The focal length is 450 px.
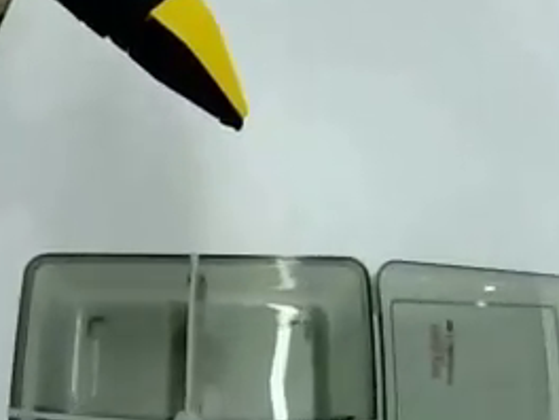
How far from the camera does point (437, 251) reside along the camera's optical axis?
20.7 centimetres

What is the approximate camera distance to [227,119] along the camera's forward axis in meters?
0.141

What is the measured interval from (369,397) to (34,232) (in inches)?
6.31

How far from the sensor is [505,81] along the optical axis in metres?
0.279

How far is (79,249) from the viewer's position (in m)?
0.183

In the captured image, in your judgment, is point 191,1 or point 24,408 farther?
point 191,1

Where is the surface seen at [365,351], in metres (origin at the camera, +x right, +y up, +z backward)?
(0.030, -0.046, -0.145)

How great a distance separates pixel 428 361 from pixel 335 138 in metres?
0.120

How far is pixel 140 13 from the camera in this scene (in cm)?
12.3

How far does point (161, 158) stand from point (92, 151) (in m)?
0.036

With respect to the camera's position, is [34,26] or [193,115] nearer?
[193,115]

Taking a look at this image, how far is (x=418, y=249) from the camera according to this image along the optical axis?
20.6cm

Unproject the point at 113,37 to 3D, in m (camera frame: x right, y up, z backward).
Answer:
(-0.049, 0.058, -0.130)

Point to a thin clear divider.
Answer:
(187,342)

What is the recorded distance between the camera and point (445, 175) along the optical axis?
0.229 meters

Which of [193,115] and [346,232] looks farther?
[193,115]

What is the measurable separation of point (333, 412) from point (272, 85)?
6.59 inches

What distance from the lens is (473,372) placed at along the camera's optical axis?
0.510 feet
